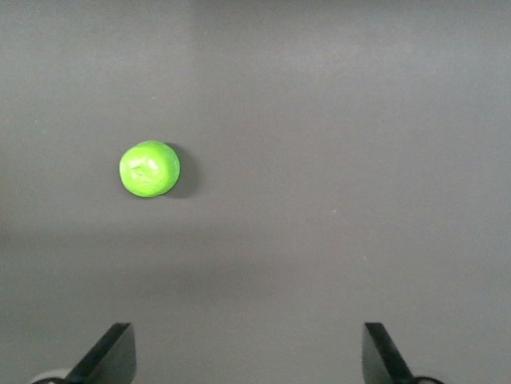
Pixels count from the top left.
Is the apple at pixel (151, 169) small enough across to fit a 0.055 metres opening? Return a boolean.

false

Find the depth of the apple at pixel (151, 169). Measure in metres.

0.502 metres

